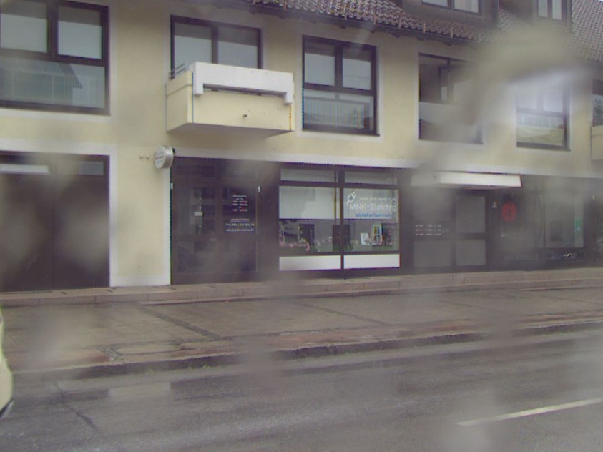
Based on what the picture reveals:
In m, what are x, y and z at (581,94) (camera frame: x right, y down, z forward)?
(8.46, -3.82, 21.53)

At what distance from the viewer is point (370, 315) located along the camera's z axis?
11660mm

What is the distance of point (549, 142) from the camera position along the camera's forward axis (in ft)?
68.9

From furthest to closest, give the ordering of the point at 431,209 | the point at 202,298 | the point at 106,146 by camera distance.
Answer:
1. the point at 431,209
2. the point at 106,146
3. the point at 202,298

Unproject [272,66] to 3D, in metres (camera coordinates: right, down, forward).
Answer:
(-0.60, -3.17, 14.60)

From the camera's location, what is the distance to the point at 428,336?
10.2 meters

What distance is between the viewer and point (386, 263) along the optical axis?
17765 mm

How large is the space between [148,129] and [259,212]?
3.07 m

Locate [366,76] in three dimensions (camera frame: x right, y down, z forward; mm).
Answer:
(1622, -3609, 17722)

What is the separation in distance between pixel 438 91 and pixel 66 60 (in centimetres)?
1142

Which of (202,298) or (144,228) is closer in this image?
(202,298)

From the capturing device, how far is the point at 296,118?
1646cm

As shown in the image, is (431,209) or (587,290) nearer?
(587,290)

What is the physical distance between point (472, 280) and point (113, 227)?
8574 mm

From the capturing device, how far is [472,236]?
19696mm

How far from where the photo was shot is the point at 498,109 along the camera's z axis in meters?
19.8

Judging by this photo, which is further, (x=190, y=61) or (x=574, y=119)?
(x=574, y=119)

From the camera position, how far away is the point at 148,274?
14650mm

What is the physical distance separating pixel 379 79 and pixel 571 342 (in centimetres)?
984

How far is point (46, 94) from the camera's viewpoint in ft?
45.3

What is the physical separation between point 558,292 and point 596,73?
915 centimetres

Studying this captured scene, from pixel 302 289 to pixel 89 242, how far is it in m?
4.44

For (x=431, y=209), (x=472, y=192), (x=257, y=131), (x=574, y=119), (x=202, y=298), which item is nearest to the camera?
(x=202, y=298)
